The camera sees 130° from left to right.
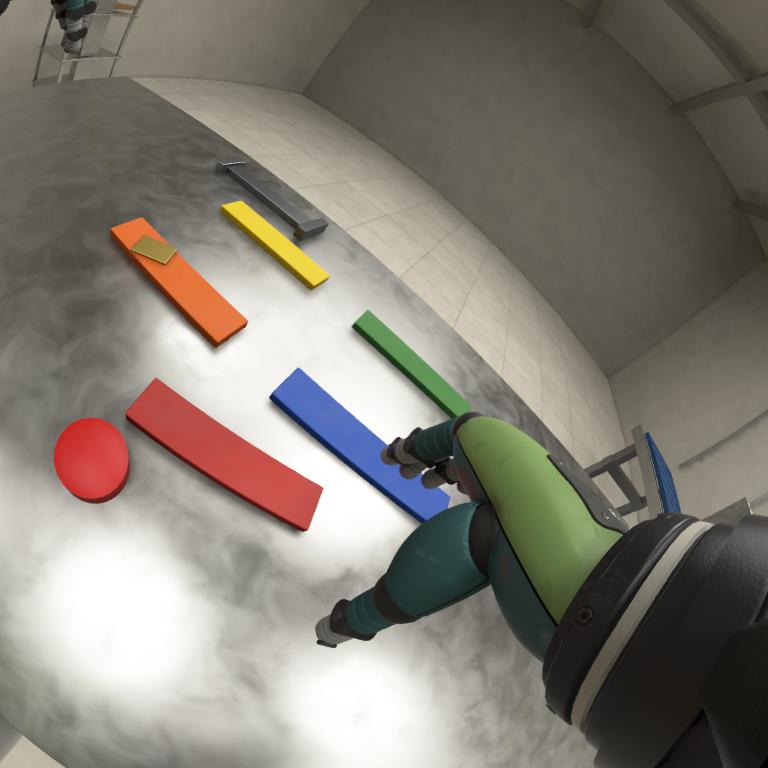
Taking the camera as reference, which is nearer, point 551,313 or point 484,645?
point 484,645

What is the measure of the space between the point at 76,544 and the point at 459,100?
671.9cm

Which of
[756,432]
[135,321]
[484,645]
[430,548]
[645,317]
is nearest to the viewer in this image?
[430,548]

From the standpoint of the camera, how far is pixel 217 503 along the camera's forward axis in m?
0.289

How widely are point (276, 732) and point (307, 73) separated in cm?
784.2

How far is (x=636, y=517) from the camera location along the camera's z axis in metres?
3.464

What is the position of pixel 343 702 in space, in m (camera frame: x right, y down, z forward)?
(-0.041, 0.324, 0.233)

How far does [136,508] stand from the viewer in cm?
23.6

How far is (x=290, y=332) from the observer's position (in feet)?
1.522

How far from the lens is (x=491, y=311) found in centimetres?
349.5

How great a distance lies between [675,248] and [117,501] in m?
7.304

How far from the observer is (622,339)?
5596 mm

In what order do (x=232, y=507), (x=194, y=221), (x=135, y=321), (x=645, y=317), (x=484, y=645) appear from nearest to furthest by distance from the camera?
(x=232, y=507), (x=135, y=321), (x=484, y=645), (x=194, y=221), (x=645, y=317)

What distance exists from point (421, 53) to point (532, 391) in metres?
6.054

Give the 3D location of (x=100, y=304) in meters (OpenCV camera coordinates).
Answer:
(-0.341, -0.096, 0.298)

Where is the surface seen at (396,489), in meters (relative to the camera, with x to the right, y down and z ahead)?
(0.016, 0.133, 0.412)

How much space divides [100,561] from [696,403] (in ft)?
20.282

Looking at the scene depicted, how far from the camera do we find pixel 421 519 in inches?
16.34

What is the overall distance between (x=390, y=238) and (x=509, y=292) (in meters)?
2.239

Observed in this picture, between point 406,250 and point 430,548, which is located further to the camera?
point 406,250

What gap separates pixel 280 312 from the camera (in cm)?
47.2

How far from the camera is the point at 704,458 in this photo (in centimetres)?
303.3

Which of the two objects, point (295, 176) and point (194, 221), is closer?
point (194, 221)
